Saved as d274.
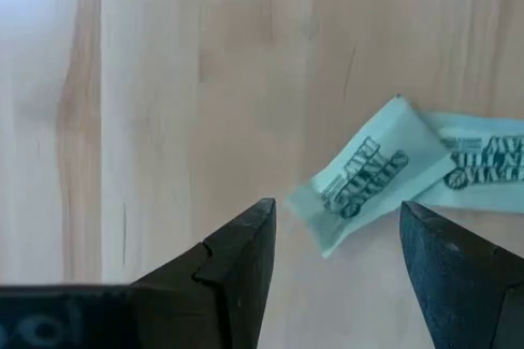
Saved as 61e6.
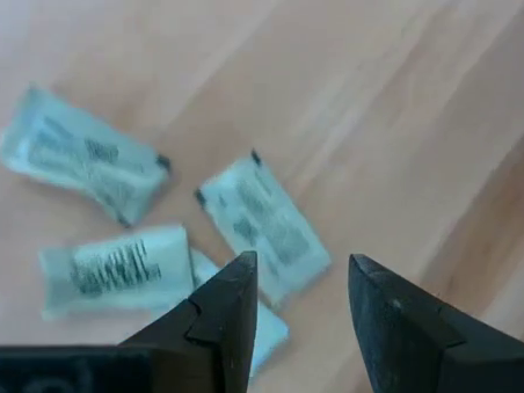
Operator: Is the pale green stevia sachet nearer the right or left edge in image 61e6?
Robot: left
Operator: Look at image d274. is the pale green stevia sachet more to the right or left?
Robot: right
